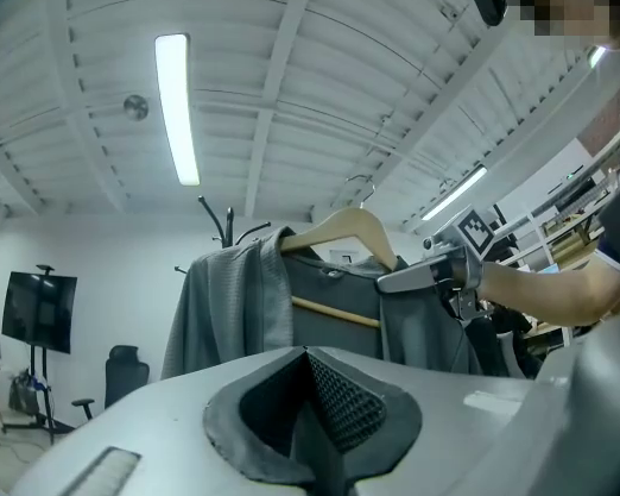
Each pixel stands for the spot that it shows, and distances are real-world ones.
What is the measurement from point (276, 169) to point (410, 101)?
150.5 centimetres

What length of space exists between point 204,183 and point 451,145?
299.0cm

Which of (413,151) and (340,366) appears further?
(413,151)

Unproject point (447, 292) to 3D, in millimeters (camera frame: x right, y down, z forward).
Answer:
(194, 61, 216)

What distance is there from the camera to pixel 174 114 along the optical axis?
0.794m

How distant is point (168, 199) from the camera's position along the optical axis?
5.982 ft

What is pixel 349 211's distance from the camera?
0.255 meters

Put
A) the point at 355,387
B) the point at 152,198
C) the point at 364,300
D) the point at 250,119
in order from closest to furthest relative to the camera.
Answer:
the point at 355,387 → the point at 364,300 → the point at 250,119 → the point at 152,198

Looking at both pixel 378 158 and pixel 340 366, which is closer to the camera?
pixel 340 366

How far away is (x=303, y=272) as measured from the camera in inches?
9.25

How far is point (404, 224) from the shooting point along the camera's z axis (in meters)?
3.341

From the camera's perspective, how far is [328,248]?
218.8 centimetres

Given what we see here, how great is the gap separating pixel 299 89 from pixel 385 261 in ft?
5.131

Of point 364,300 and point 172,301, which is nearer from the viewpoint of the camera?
point 364,300

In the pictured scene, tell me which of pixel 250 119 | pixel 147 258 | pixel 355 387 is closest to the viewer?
pixel 355 387

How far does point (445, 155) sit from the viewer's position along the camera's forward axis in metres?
1.866

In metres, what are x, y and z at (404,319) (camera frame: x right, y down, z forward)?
(0.132, 0.098, 0.225)

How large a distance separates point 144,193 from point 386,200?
10.943 ft

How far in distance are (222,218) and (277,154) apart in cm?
104.7

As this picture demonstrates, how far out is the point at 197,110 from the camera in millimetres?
1096

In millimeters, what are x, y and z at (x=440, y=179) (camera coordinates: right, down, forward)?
(1939, -1026, 2276)

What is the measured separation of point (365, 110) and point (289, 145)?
0.784 metres

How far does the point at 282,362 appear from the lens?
88mm
